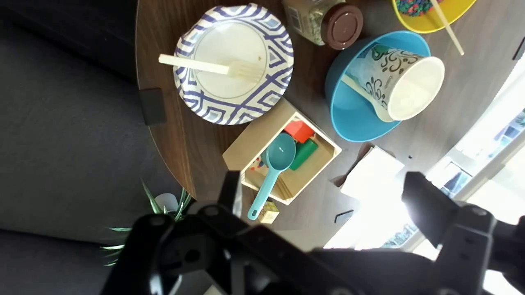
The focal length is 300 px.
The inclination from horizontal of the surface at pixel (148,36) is 0°.
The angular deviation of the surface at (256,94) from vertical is 28°.
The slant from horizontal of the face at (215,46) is 3°.
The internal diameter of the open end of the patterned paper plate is 5 in.
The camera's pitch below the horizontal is 47°.
